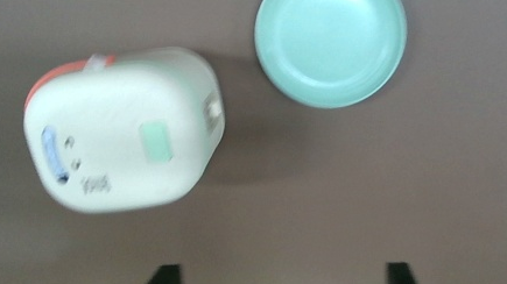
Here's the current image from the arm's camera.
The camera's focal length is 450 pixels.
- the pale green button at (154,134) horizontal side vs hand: Left.
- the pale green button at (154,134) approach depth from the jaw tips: 32.0 centimetres.
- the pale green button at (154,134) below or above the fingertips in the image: Above.
